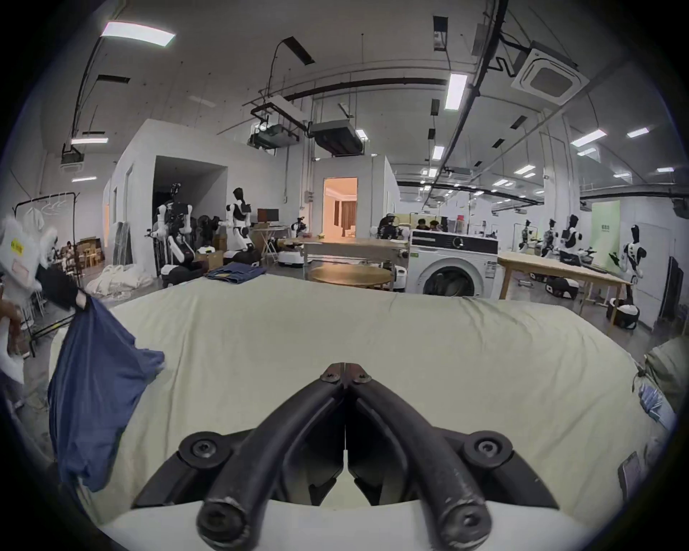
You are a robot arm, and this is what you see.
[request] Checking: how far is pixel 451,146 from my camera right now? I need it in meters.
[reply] 5.08 m
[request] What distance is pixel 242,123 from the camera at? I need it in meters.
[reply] 4.49 m
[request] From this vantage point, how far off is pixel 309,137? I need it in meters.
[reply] 5.11 m
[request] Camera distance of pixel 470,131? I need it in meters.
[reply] 5.75 m
